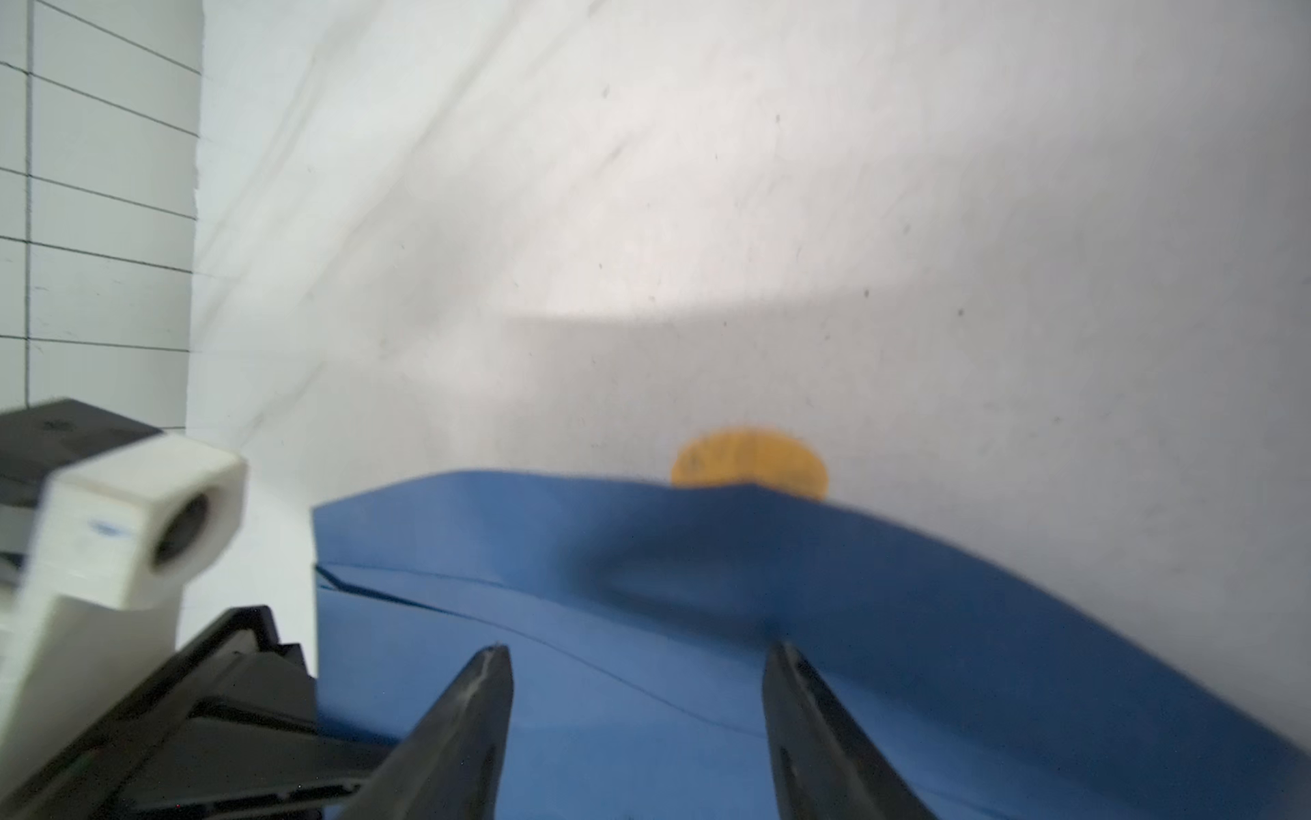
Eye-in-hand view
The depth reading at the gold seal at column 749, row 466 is 13.1 cm.
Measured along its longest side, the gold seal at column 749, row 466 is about 4.3 cm.
